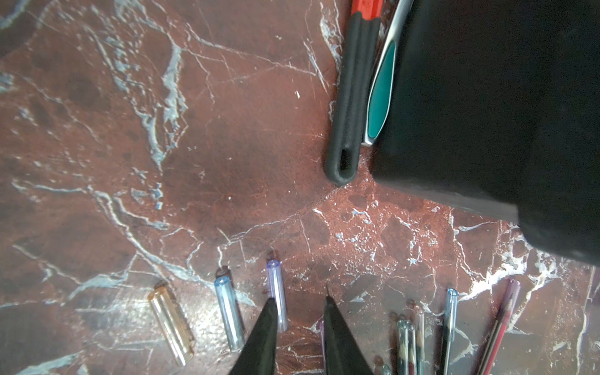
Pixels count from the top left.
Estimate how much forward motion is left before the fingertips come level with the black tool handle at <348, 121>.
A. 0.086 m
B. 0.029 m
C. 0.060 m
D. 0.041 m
A
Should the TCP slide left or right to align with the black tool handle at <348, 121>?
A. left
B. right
B
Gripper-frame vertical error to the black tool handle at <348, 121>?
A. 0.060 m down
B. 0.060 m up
B
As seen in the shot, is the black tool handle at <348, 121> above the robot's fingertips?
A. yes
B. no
A
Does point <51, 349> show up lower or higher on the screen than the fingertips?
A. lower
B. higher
A
